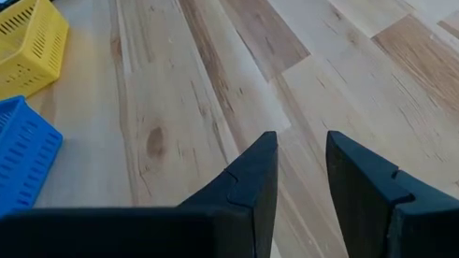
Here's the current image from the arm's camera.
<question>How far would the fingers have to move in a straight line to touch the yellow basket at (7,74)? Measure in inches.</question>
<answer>15.1 in</answer>
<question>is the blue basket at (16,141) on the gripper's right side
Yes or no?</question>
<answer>no</answer>
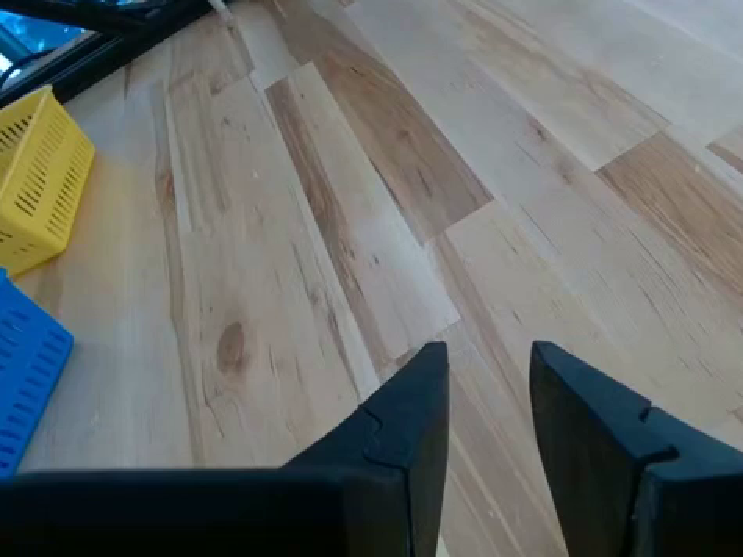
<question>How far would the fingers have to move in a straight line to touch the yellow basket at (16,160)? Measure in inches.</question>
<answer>16.0 in</answer>
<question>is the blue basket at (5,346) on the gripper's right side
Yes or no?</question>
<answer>no</answer>
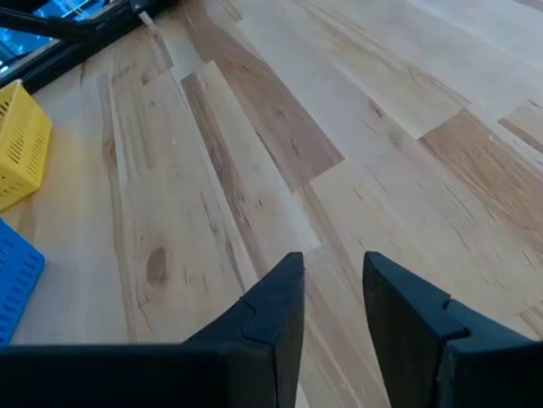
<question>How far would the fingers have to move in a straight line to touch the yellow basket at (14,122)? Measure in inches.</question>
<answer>16.4 in</answer>
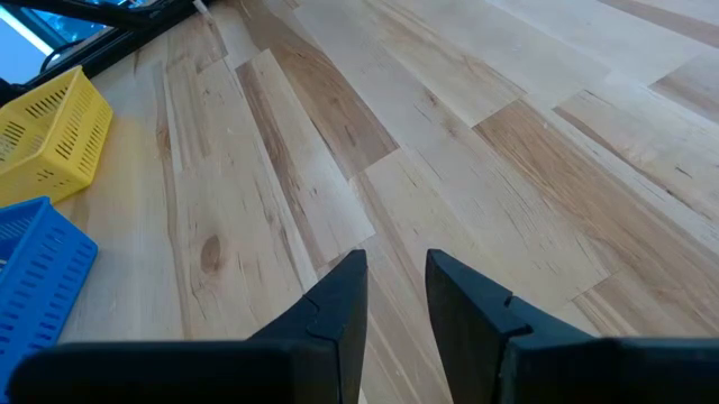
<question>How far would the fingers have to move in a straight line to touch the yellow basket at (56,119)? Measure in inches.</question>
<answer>16.0 in</answer>
